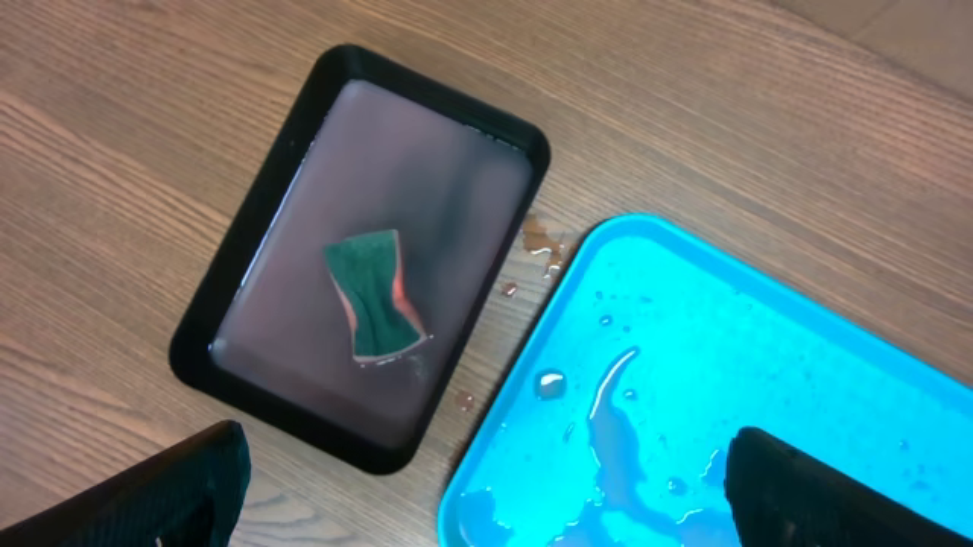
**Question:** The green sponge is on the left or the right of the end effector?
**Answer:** left

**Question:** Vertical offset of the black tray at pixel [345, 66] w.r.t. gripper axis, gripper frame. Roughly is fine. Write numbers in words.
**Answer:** up by five centimetres

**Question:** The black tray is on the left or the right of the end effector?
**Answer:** left

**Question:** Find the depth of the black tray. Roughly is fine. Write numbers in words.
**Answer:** thirty-eight centimetres

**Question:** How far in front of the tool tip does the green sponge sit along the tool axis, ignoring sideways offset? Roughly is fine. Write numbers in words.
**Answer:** twenty-five centimetres

